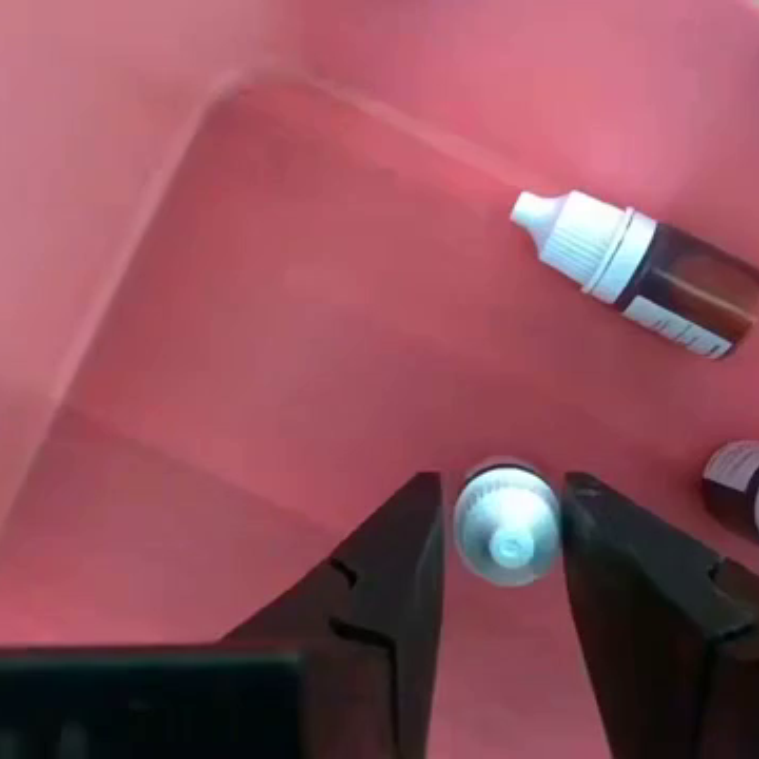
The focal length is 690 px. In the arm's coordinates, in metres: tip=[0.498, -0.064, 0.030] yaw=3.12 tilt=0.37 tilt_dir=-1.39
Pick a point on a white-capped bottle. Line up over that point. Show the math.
White-capped bottle: at (504, 504)
Spot straight below the gripper: (511, 498)
Gap right in the image ≈ -0.002 m
Gap up in the image ≈ 0.001 m
Image right, in the arm's axes = (cos(yaw), sin(yaw)) = (cos(3.12), sin(3.12)) = (-1.000, 0.022)
Image up, in the arm's axes = (-sin(yaw), cos(yaw)) = (-0.022, -1.000)
Move = gap right × image right + gap up × image up = -0.002 × (-1.000, 0.022) + 0.001 × (-0.022, -1.000) = (0.002, -0.001) m
Target = tip + move = (0.498, -0.064) + (0.002, -0.001) = (0.500, -0.065) m
Length of the move = √(0.002² + (-0.001)²) = 0.002 m
Lined up already (within 0.02 m)? 0.002 < 0.02, so yes
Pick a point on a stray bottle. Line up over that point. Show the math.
Stray bottle: at (650, 270)
Spot straight below the gripper: (511, 498)
Gap right in the image ≈ 0.025 m
Gap up in the image ≈ 0.040 m
Image right, in the arm's axes = (cos(yaw), sin(yaw)) = (cos(3.12), sin(3.12)) = (-1.000, 0.022)
Image up, in the arm's axes = (-sin(yaw), cos(yaw)) = (-0.022, -1.000)
Move = gap right × image right + gap up × image up = 0.025 × (-1.000, 0.022) + 0.040 × (-0.022, -1.000) = (-0.026, -0.039) m
Target = tip + move = (0.498, -0.064) + (-0.026, -0.039) = (0.472, -0.103) m
Length of the move = √((-0.026)² + (-0.039)²) = 0.047 m
Lined up already (within 0.02 m)? 0.047 ≥ 0.02, so no
